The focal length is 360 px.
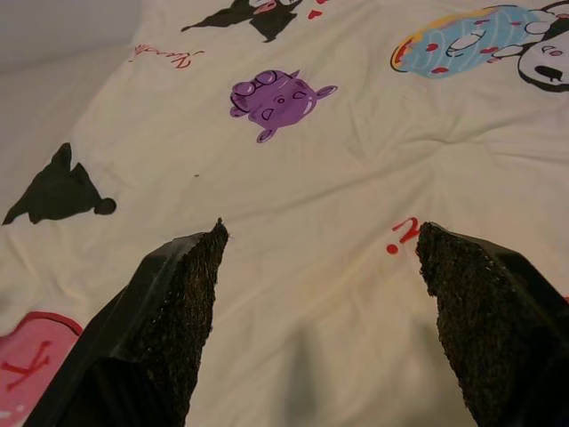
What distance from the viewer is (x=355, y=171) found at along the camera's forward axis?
0.915ft

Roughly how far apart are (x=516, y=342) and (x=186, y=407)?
0.217 ft

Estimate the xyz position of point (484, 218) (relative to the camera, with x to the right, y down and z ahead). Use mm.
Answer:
(122, 5, 219)

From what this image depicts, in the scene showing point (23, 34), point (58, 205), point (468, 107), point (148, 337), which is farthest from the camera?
point (23, 34)

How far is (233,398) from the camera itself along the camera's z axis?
0.611 feet

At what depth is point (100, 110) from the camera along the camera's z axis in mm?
452

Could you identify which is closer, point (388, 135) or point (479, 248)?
point (479, 248)

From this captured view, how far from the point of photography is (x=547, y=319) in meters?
0.061

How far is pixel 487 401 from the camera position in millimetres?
73

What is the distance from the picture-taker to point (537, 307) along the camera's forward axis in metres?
0.064

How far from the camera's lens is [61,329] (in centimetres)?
24.1

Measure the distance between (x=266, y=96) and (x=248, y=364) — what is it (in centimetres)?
27.3

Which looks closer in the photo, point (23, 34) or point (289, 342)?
point (289, 342)

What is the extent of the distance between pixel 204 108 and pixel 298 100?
105 mm

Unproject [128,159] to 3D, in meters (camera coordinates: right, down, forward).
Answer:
(-0.157, -0.051, 0.363)

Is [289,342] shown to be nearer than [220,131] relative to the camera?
Yes

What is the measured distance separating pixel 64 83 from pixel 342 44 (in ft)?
2.030

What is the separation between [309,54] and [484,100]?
0.208 meters

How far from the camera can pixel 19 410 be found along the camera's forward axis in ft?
0.686

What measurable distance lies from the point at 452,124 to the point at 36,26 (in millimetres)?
969

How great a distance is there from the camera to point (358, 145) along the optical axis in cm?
29.8

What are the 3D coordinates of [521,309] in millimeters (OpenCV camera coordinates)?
(43, 18, 65)

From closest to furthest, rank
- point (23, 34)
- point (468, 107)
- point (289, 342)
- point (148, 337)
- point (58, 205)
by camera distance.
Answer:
point (148, 337), point (289, 342), point (468, 107), point (58, 205), point (23, 34)
